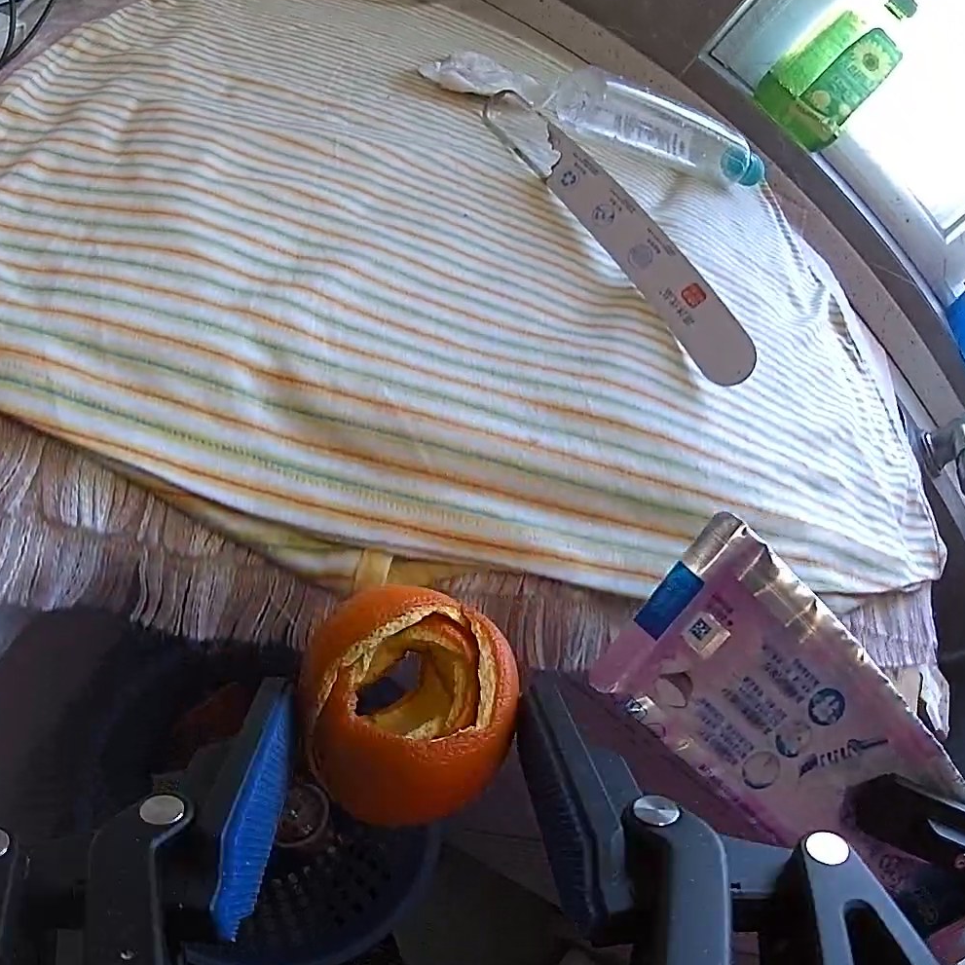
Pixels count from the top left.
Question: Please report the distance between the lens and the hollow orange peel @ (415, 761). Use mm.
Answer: 104mm

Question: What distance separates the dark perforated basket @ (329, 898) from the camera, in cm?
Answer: 44.1cm

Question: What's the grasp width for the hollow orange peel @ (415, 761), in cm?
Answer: 4.1cm

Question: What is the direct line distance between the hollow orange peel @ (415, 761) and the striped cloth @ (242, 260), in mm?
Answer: 164mm

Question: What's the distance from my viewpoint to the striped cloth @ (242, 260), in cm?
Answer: 18.0cm

